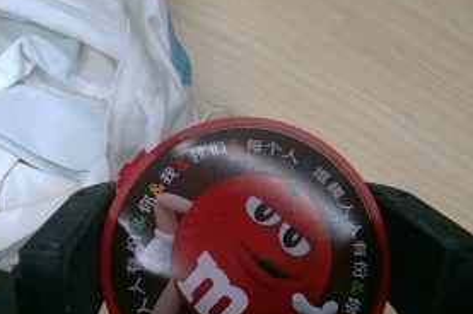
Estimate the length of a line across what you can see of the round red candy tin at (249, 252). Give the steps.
Physical size ≈ 5.9 cm
Opposite edges: (103, 252), (386, 252)
Apparent size = 386 - 103 = 283 px
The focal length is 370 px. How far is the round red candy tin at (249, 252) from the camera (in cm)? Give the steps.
Distance from the camera = focal length · physical size / apparent size = 370 · 5.9 / 283 = 7.7 cm
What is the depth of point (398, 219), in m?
0.079
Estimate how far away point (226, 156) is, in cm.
7.6
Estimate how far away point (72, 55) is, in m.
0.302
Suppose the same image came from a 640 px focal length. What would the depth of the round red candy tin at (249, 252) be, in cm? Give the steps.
Distance from the camera = focal length · physical size / apparent size = 640 · 5.9 / 283 = 13.3 cm
